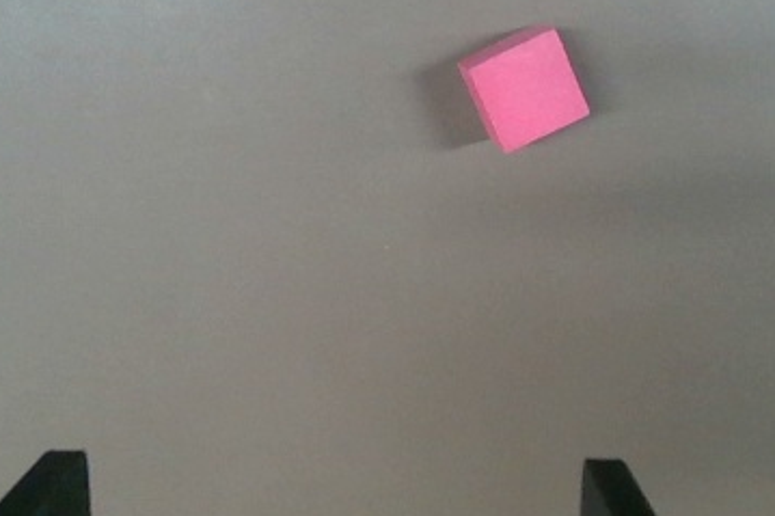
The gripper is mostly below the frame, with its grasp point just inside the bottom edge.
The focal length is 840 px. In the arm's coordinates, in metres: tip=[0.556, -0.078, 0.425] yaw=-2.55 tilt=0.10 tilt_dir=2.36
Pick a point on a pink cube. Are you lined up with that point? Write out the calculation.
Pink cube: pixel (523, 87)
Going straight down, the gripper lands at: (362, 165)
Error right in the picture ≈ 0.101 m
Error up in the picture ≈ 0.057 m
Picture right, in the arm's axes = (cos(yaw), sin(yaw)) = (cos(-2.55), sin(-2.55)) = (-0.830, -0.558)
Picture up, in the arm's axes = (-sin(yaw), cos(yaw)) = (0.558, -0.830)
Move = error right × picture right + error up × picture up = 0.101 × (-0.830, -0.558) + 0.057 × (0.558, -0.830) = (-0.052, -0.104) m
Goal = tip + move = (0.556, -0.078) + (-0.052, -0.104) = (0.504, -0.182) m
Distance to move = √((-0.052)² + (-0.104)²) = 0.116 m
Lined up (within 0.02 m)? 0.116 ≥ 0.02, so no
